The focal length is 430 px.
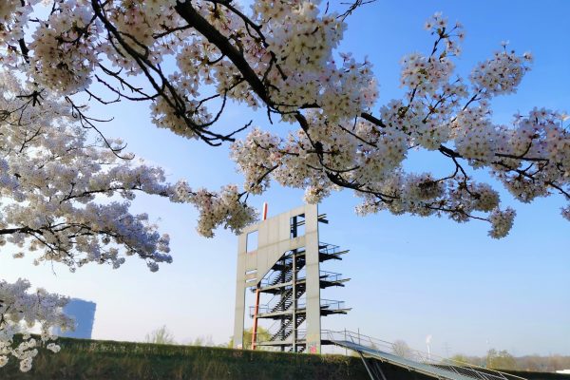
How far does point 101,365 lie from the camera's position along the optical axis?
37.3ft

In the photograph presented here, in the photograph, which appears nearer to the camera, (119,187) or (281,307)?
(119,187)

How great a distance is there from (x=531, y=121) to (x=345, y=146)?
4.96 feet

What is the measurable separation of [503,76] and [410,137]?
1.69 m

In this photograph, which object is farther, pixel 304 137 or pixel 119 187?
pixel 119 187

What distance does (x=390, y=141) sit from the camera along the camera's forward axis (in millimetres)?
2697

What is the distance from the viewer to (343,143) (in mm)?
2984

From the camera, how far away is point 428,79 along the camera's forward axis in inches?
130

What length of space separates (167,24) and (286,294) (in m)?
20.5

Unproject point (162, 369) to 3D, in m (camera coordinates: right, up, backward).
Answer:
(-3.47, -5.09, -12.12)

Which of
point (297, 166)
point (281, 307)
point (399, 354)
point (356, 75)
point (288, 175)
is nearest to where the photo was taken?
point (356, 75)

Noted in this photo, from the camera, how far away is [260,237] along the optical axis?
75.2ft

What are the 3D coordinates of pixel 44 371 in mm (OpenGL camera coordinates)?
(-5951, -4496, -10539)

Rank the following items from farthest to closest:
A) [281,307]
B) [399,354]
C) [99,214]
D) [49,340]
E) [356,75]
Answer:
[281,307] > [399,354] > [49,340] > [99,214] > [356,75]

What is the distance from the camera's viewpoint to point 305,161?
11.6ft

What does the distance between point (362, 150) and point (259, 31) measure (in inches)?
55.3

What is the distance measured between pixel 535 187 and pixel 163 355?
11.4 m

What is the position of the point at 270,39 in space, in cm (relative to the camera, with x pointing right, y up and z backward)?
(-6, 63, -178)

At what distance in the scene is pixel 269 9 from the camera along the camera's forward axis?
74.9 inches

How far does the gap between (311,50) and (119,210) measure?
23.7ft

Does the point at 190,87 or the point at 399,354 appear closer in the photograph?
the point at 190,87

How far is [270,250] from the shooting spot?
22.2 meters

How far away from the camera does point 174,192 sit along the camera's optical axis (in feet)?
28.1
